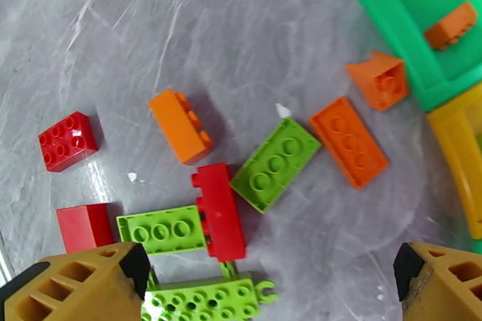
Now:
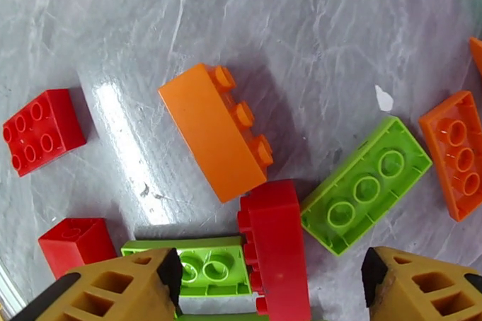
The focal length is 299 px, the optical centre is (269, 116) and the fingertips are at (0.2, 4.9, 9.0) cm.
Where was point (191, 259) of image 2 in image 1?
[164, 222]
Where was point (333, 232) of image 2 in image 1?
[256, 195]
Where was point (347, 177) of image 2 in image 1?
[260, 156]
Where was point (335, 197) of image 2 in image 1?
[254, 170]
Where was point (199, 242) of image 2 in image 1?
[169, 210]
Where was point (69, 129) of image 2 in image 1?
[89, 137]
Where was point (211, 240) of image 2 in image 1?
[177, 208]
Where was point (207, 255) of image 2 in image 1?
[175, 219]
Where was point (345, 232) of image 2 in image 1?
[266, 197]
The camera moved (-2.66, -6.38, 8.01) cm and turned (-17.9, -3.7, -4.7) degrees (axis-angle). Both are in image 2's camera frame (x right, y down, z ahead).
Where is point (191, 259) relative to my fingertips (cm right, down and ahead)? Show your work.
In image 1: (164, 222)
Lens distortion: small
Corrected for the turn = (164, 222) rotated by (17.9, 3.7, 4.7) degrees = (186, 116)
Disparity in y = 116 - 259 = -143 px
Pixels from centre = 116 - 116 = 0 px
Depth = (focal length * move down - pixels from centre * move ahead) / disparity = (299 * (-6.38) - 0 * 8.01) / (-143) = (-1907.62 - 0) / (-143) = -1907.62 / (-143) = 13.3 cm
Right of the camera ≈ -3.9 cm
Down from the camera ≈ 7.2 cm
From the fingertips = (right, down, depth) - fingertips = (-3.9, 7.2, 13.3) - (0.2, 4.9, 9.0) = (-4.1, 2.3, 4.3) cm
Between the fingers? no
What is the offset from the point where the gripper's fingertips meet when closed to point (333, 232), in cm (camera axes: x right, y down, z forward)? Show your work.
In image 1: (256, 195)
Lens distortion: small
Corrected for the turn = (256, 195) rotated by (17.9, 3.7, 4.7) degrees = (273, 99)
Disparity in y = 99 - 232 = -133 px
Pixels from centre = 99 - 116 = -17 px
Depth = (focal length * move down - pixels from centre * move ahead) / disparity = (299 * (-6.38) - (-17) * 8.01) / (-133) = (-1907.62 - (-136.17)) / (-133) = -1771.45 / (-133) = 13.3 cm
Right of the camera ≈ 3.1 cm
Down from the camera ≈ 5.6 cm
From the fingertips = (right, down, depth) - fingertips = (3.1, 5.6, 13.3) - (0.2, 4.9, 9.0) = (2.9, 0.7, 4.3) cm
Between the fingers? no
